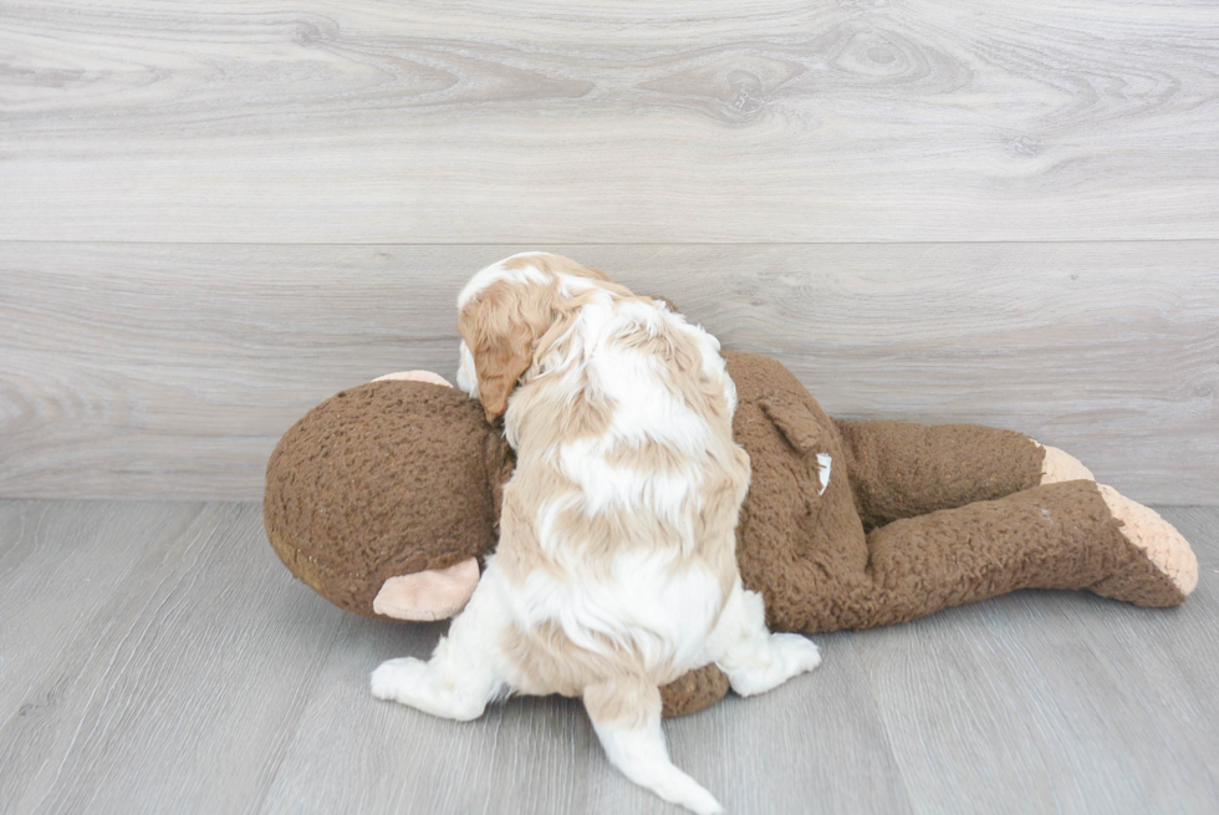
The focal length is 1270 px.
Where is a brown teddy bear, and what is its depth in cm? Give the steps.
Location: (794, 533)
Opposite edges: (271, 488), (1189, 548)
Size in the image = sqrt((1189 - 271)^2 + (548 - 488)^2) = 920 px
Physical size: about 60.0 cm
Distance = focal length * physical size / size in the image = 1270 * 60.0 / 920 = 82.8 cm
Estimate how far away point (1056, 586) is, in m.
0.854
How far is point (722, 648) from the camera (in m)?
0.758
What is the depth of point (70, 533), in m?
0.997
